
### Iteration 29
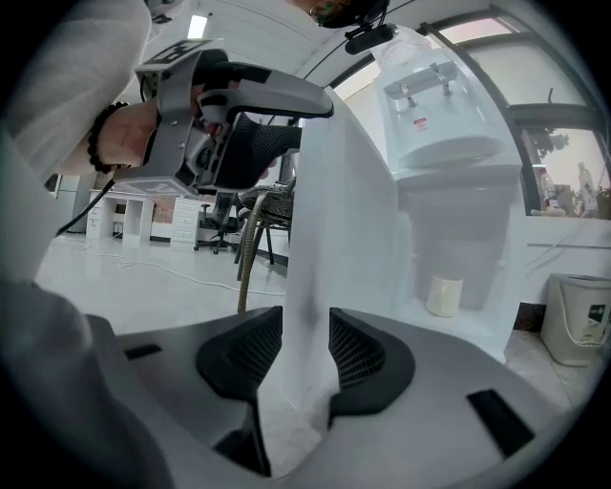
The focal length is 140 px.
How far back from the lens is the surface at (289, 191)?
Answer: 43.8 cm
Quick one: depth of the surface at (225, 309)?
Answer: 46.4 cm

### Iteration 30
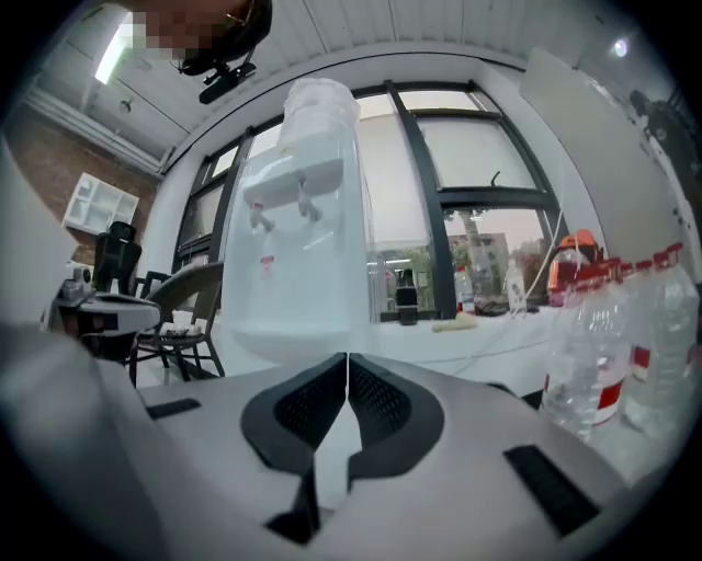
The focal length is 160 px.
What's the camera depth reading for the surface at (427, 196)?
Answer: 80.9 cm
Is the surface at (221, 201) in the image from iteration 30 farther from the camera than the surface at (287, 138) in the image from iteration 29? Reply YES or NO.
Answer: YES
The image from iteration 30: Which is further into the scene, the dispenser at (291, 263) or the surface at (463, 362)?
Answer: the surface at (463, 362)
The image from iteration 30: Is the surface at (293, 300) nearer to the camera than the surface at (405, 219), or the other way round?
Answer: the surface at (293, 300)
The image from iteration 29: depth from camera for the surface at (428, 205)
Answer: 27.3 cm
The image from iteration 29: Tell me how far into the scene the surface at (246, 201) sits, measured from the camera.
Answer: 57.7 cm
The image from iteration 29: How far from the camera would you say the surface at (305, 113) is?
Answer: 9.1 cm
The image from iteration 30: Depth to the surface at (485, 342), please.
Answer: 42.2 cm
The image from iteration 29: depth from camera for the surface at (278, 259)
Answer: 143.5 cm
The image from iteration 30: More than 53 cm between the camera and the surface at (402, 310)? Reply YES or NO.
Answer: YES
